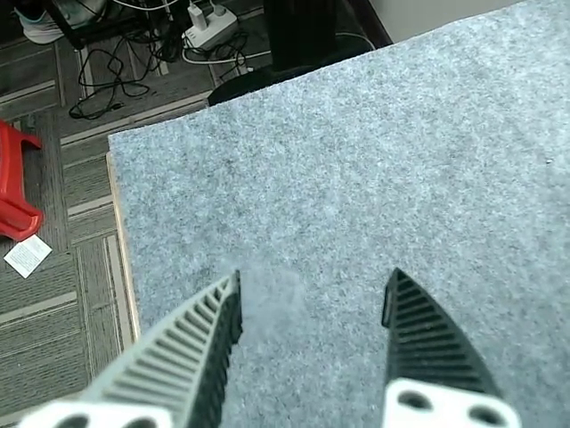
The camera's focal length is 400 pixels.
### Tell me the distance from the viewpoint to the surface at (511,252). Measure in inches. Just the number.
8.4

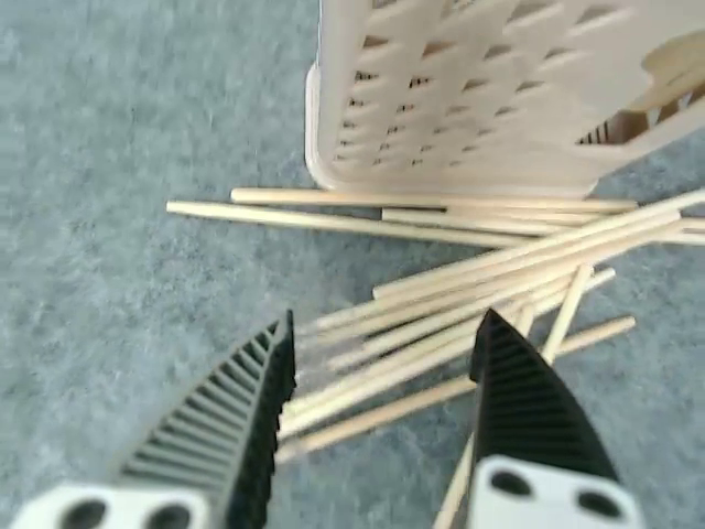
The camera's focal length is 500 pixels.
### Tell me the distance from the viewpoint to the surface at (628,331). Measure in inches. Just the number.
8.1

